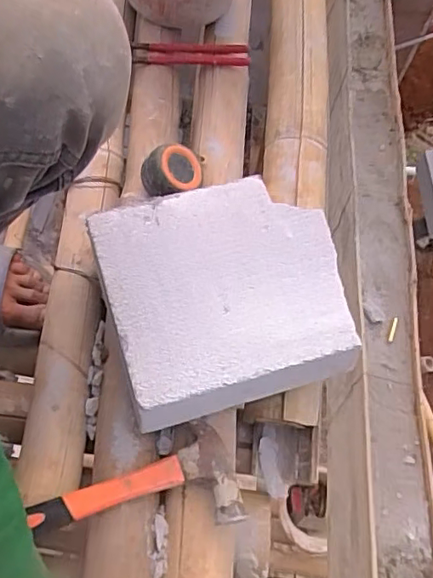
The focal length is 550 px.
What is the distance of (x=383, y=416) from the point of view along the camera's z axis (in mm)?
1196

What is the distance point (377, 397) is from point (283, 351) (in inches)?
31.28

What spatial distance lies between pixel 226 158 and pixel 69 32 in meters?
0.408

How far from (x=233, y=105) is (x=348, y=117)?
92.0 centimetres

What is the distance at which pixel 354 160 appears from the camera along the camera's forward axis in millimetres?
1463

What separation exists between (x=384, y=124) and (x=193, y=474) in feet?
3.999

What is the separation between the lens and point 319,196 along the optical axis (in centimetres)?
65.3

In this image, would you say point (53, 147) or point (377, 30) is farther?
point (377, 30)

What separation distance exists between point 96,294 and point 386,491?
810mm

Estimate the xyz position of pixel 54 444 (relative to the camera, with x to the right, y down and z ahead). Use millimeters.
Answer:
(-153, 144, 520)

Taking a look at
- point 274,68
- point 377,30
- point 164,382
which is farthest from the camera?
point 377,30

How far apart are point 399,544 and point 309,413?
68.5cm

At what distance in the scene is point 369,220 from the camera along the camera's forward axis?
54.03 inches

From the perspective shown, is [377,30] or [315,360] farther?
[377,30]

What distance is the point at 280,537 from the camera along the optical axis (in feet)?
6.539

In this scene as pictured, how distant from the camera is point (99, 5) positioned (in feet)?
0.893

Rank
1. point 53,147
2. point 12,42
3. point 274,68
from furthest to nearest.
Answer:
point 274,68 > point 53,147 > point 12,42

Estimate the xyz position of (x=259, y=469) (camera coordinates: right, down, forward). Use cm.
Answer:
(4.2, 18.2, 59.8)

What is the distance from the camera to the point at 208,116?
671mm

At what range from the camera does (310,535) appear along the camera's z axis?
1.970 meters

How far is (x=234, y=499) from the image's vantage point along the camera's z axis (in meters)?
0.489

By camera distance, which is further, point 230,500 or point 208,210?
point 208,210

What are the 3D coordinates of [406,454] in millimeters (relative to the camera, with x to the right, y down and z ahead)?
(368, 318, 1171)
